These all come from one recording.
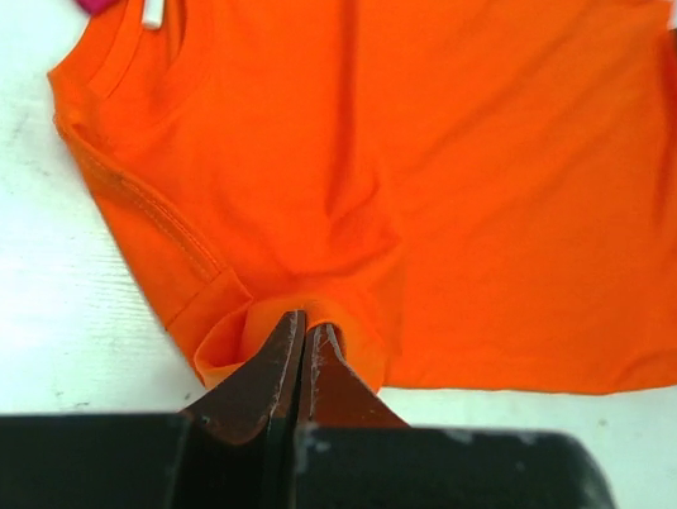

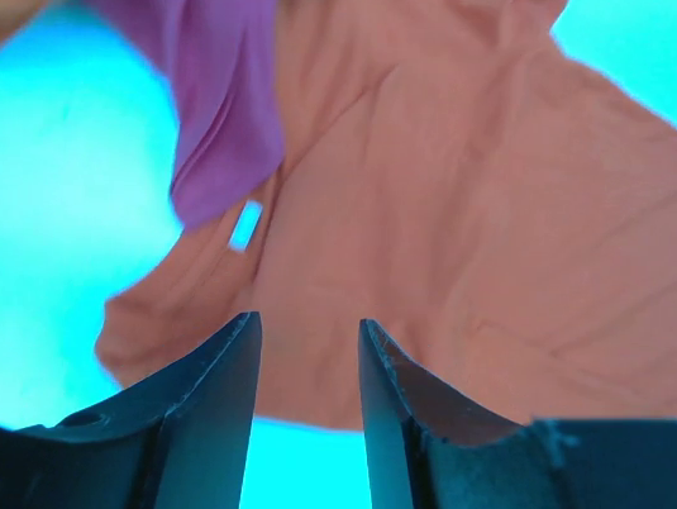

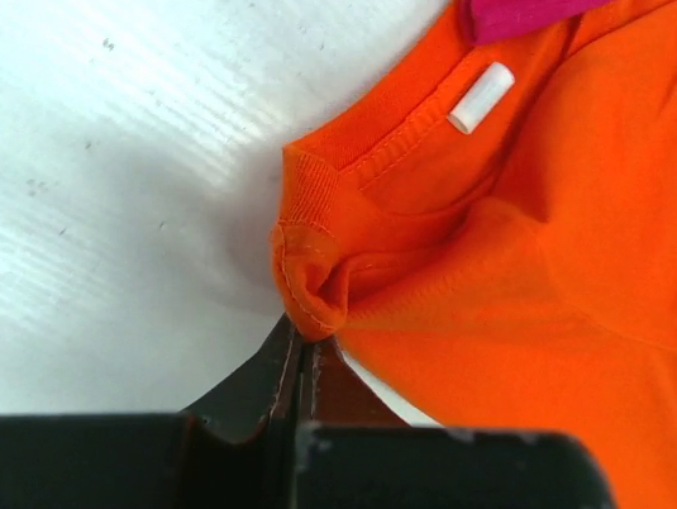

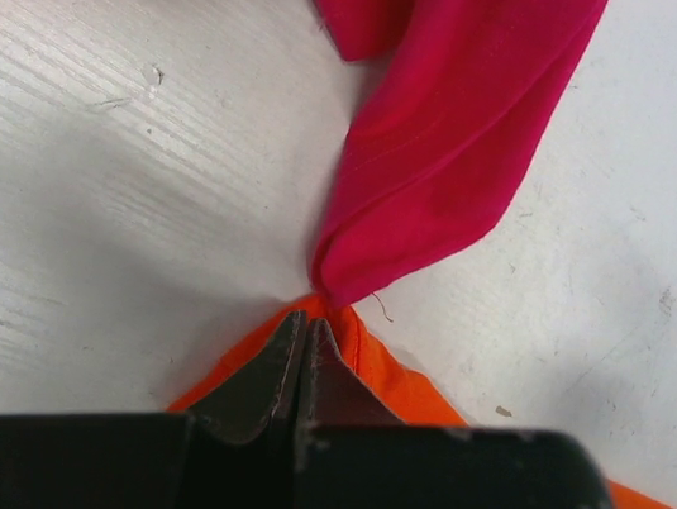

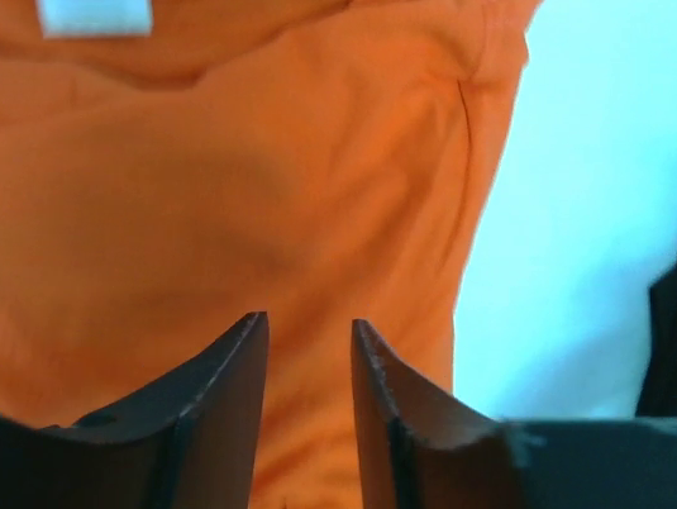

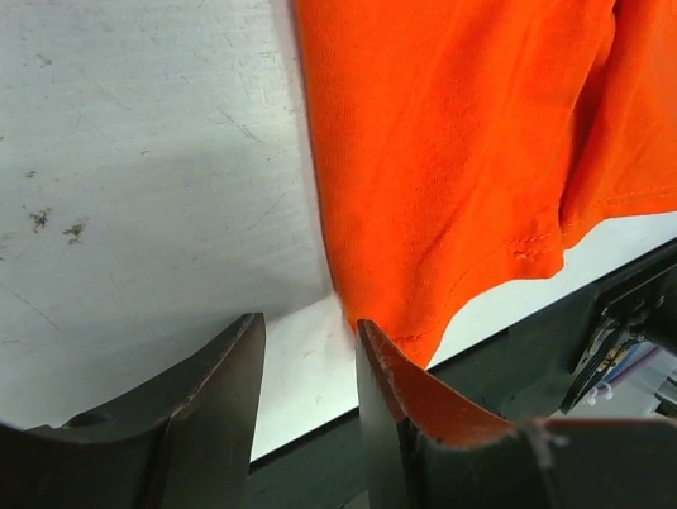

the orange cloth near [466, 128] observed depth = 15.2 centimetres
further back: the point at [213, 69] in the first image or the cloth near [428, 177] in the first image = The cloth near [428, 177] in the first image
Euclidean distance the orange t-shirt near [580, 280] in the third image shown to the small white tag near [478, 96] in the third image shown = 8.3 centimetres
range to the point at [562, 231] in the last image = 21.9 centimetres
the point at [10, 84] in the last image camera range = 8.4 centimetres
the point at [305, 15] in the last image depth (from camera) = 10.8 centimetres
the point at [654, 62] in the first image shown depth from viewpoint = 53.0 centimetres
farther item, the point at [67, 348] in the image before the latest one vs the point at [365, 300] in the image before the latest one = The point at [365, 300] in the image before the latest one
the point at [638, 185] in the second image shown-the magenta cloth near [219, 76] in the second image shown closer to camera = The magenta cloth near [219, 76] in the second image shown
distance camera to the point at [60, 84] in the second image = 27.1 centimetres
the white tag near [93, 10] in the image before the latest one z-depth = 12.8 centimetres
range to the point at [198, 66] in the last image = 10.3 centimetres
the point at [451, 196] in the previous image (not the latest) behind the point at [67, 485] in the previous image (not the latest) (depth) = 16.1 centimetres
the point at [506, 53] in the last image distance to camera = 14.5 centimetres
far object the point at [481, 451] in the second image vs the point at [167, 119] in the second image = The point at [167, 119] in the second image
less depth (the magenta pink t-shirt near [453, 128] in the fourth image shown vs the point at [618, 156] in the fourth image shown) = The magenta pink t-shirt near [453, 128] in the fourth image shown
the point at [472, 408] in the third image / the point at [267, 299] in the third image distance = 9.8 centimetres
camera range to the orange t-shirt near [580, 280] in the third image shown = 19.9 centimetres
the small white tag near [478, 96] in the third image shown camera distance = 17.8 centimetres
